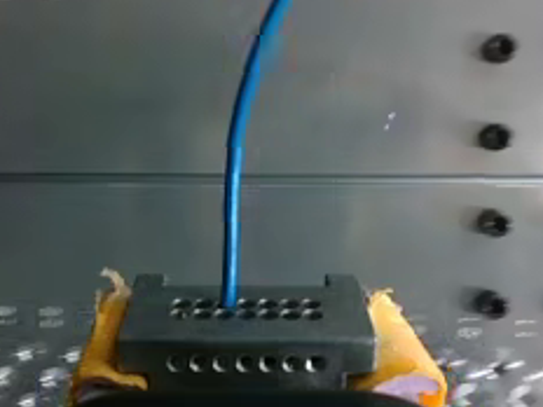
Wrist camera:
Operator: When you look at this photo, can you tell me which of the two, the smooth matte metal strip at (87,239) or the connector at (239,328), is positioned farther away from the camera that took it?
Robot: The smooth matte metal strip.
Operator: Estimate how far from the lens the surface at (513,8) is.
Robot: 24.8 centimeters.
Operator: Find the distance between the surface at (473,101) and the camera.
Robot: 25.3 centimeters.
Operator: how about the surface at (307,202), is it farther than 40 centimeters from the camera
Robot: Nope.
